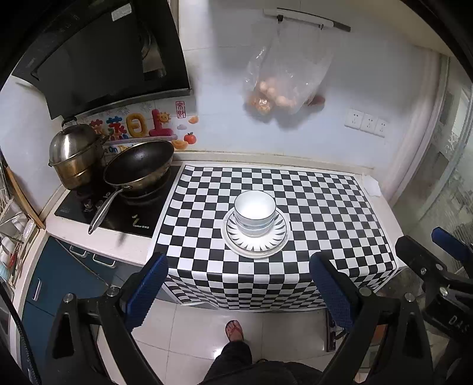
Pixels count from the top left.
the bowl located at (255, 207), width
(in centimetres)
10.6 centimetres wide.
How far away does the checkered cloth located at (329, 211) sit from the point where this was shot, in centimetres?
Its depth is about 63.0 centimetres.
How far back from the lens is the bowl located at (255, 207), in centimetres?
I'd estimate 48.0 centimetres.
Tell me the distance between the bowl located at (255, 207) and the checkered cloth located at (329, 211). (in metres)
It comes to 0.340 metres.
